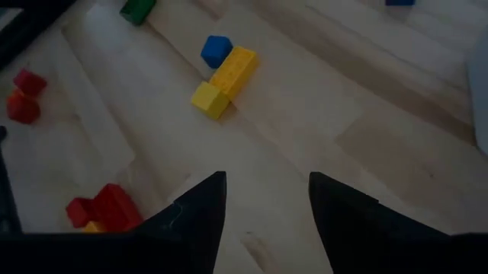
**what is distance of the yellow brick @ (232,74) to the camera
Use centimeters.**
Close to 29.4cm.

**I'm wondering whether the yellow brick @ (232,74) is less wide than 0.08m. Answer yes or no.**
yes

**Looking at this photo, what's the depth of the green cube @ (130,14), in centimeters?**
Depth: 39.9cm.

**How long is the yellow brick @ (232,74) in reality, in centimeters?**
Probably 6.1cm.

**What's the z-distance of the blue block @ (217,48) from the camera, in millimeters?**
Looks like 305mm.

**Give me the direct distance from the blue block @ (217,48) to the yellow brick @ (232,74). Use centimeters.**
The distance is about 4.2cm.

